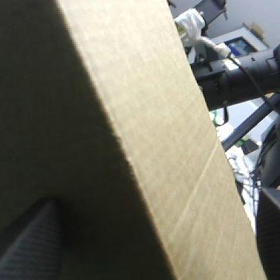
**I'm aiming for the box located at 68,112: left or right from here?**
Left

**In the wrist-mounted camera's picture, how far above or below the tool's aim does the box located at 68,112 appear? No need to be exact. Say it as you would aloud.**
Up by four centimetres

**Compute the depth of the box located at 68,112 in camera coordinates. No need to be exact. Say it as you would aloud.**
Eleven centimetres

